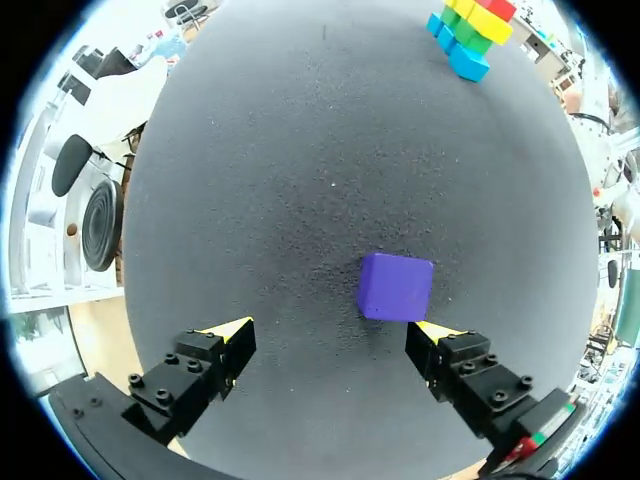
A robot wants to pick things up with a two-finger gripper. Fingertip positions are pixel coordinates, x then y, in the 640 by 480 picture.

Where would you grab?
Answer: [[328, 272], [438, 292]]

